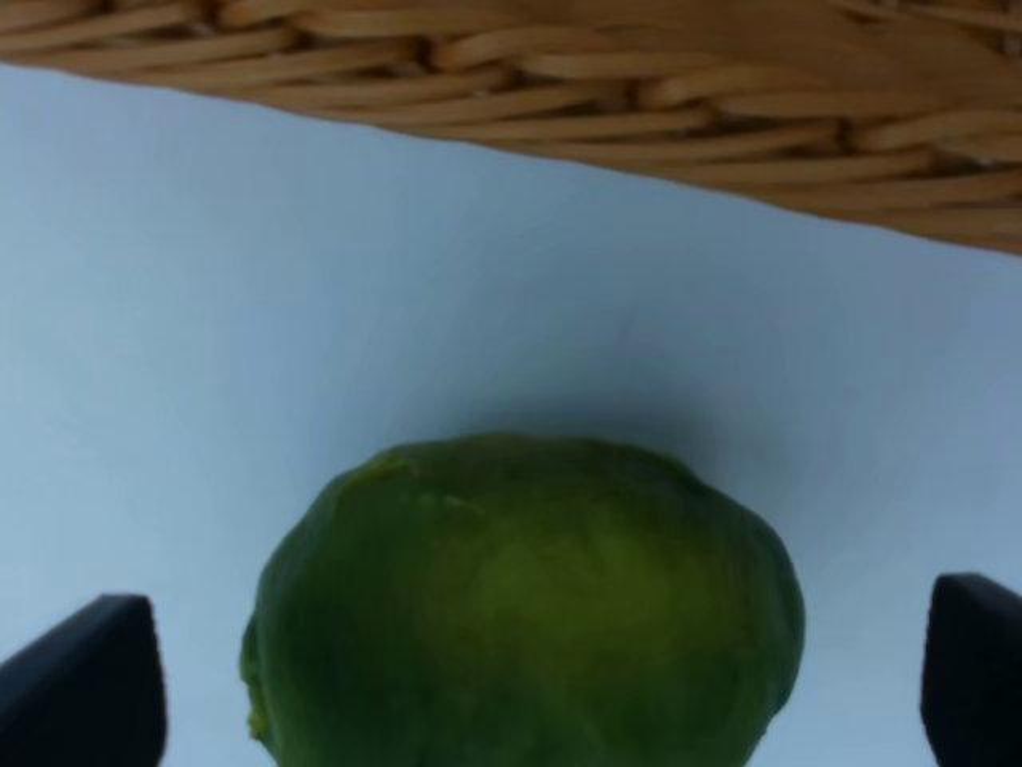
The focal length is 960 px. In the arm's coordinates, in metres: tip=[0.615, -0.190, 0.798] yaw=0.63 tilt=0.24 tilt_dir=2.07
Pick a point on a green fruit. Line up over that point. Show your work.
Green fruit: at (521, 606)
Spot straight below the gripper: (539, 598)
Offset right in the image ≈ -0.003 m
Offset up in the image ≈ -0.001 m
Image right, in the arm's axes = (cos(yaw), sin(yaw)) = (cos(0.63), sin(0.63)) = (0.808, 0.589)
Image up, in the arm's axes = (-sin(yaw), cos(yaw)) = (-0.589, 0.808)
Move = offset right × image right + offset up × image up = -0.003 × (0.808, 0.589) + (-0.001) × (-0.589, 0.808) = (-0.002, -0.003) m
Goal = tip + move = (0.615, -0.190) + (-0.002, -0.003) = (0.613, -0.193) m
Length of the move = √((-0.002)² + (-0.003)²) = 0.004 m
Already lined up (within 0.02 m)? 0.004 < 0.02, so yes
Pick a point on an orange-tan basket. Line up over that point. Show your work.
Orange-tan basket: at (527, 80)
Spot straight below the gripper: (539, 598)
Offset right in the image ≈ -0.002 m
Offset up in the image ≈ 0.068 m
Image right, in the arm's axes = (cos(yaw), sin(yaw)) = (cos(0.63), sin(0.63)) = (0.808, 0.589)
Image up, in the arm's axes = (-sin(yaw), cos(yaw)) = (-0.589, 0.808)
Move = offset right × image right + offset up × image up = -0.002 × (0.808, 0.589) + 0.068 × (-0.589, 0.808) = (-0.042, 0.054) m
Goal = tip + move = (0.615, -0.190) + (-0.042, 0.054) = (0.573, -0.136) m
Length of the move = √((-0.042)² + 0.054²) = 0.068 m
Already lined up (within 0.02 m)? 0.068 ≥ 0.02, so no
